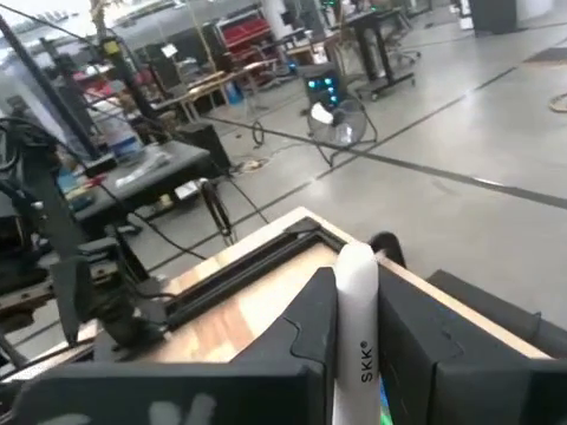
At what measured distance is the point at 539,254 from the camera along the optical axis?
5.204 ft

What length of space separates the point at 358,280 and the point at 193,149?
115.8 centimetres

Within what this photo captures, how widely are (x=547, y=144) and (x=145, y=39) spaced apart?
398.1cm

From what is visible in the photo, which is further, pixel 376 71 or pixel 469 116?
pixel 376 71

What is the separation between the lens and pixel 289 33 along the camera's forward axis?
15.109 ft

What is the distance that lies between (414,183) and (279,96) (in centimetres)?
305.3

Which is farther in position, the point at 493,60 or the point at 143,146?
the point at 493,60

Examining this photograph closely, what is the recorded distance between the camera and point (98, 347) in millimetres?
648

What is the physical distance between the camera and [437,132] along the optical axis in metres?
3.099

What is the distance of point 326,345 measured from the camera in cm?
6.6

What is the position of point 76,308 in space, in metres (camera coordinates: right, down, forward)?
(-0.184, 0.086, 0.357)

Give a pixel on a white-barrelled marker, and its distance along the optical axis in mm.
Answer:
[357,309], 86 mm

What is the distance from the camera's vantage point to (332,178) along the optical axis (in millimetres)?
3129

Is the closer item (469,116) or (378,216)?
(378,216)

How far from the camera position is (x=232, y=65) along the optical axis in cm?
465.5

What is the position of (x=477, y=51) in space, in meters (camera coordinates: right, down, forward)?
(2.366, -1.965, 4.476)

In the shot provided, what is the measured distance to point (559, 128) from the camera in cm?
240.2

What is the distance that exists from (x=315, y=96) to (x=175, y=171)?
3.307 metres
